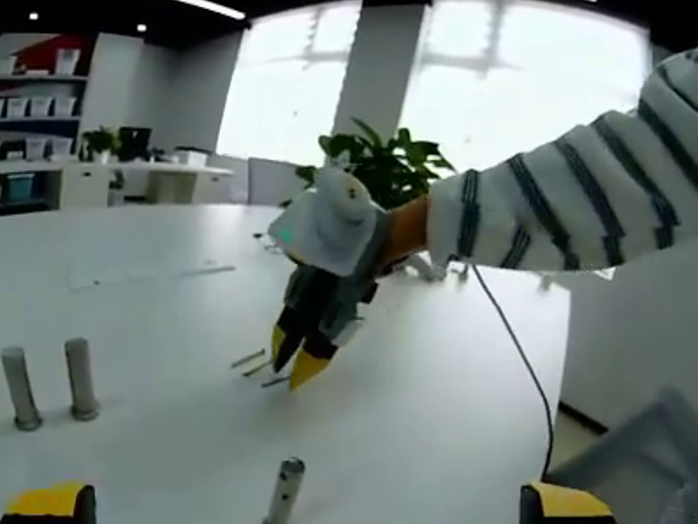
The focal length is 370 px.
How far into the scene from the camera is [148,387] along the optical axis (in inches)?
11.12

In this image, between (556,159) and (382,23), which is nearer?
(556,159)

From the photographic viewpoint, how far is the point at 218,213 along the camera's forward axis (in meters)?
1.12

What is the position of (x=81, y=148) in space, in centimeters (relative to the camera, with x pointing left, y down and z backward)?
(240.7, -119.5, -271.9)

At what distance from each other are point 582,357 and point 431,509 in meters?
2.33

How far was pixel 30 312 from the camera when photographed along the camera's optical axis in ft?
1.08

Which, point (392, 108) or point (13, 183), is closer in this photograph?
point (392, 108)

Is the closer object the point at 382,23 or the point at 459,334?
the point at 459,334

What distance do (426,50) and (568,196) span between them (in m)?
2.89

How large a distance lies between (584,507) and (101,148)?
350.5cm

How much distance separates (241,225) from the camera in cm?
101.4

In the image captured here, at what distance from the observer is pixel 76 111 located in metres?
3.70

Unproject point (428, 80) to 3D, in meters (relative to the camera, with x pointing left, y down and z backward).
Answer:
(-0.640, -1.428, -2.616)

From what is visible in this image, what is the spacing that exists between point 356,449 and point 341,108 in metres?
3.13

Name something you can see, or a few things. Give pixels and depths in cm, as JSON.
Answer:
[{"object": "striped sleeve", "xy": [593, 181], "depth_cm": 24.6}, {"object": "plant", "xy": [373, 162], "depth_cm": 95.2}, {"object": "lone pin", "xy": [280, 498], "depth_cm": 17.3}]

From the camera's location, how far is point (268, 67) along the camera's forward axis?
3716mm

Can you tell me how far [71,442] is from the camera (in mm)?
191

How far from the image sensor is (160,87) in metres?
4.70
